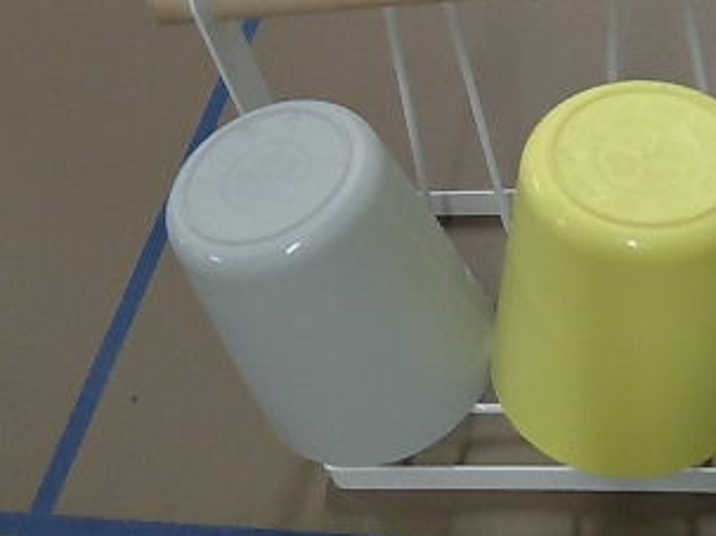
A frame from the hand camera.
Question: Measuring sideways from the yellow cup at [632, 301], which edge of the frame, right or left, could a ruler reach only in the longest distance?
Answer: left

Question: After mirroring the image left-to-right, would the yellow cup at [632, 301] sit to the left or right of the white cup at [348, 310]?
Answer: left

